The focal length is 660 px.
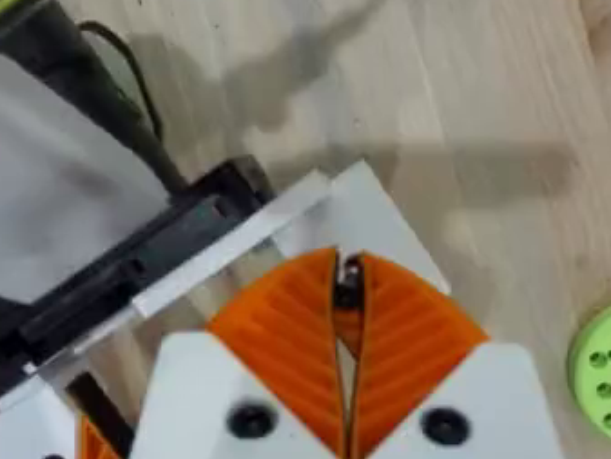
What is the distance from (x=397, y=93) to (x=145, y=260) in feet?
0.739

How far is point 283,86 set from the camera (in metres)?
0.386

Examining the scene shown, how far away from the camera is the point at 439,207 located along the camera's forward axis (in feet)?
1.275

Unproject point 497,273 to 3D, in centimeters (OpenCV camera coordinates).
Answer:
(11.5, 2.6, 39.2)

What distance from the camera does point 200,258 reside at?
0.201 m

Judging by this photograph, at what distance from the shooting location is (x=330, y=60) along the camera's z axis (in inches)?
15.03

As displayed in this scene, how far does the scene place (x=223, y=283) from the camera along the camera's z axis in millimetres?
404

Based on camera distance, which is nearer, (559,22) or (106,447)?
(106,447)

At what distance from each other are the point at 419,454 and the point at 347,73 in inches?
11.57

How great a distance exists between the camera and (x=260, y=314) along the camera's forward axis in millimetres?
168

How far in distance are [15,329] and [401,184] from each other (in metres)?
0.239

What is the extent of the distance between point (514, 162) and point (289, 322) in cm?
25.7

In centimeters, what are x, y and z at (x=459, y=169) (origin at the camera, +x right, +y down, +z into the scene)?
(9.0, -3.5, 38.5)

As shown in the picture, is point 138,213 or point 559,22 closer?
point 138,213

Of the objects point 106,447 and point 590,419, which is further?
point 590,419

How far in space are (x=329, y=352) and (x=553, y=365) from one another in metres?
0.288

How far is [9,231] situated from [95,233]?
0.98 inches

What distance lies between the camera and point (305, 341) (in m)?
0.160

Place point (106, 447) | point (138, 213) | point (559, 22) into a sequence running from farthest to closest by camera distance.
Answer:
point (559, 22), point (106, 447), point (138, 213)

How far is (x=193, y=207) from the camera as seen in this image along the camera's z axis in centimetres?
19.6

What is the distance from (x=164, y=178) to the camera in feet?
0.701

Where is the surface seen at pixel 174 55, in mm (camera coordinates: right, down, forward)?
(-75, -101, 389)

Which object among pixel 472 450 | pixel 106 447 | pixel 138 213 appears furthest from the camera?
pixel 106 447
